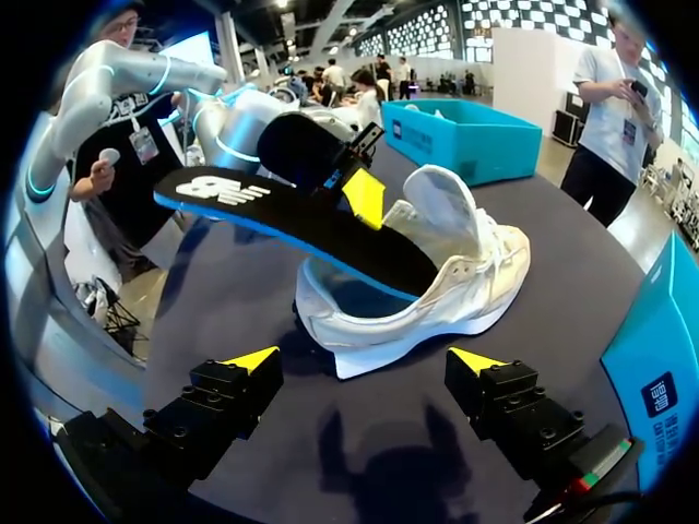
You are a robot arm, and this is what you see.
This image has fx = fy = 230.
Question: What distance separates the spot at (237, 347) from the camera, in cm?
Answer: Roughly 25.1 cm.

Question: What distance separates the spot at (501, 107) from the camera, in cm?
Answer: Roughly 363.5 cm.

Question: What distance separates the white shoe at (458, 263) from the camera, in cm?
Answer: Roughly 16.3 cm.

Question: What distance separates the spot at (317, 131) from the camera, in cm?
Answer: Roughly 18.9 cm.

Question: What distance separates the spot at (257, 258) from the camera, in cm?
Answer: Roughly 36.1 cm.

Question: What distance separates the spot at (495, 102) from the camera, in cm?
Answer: Roughly 372.0 cm.

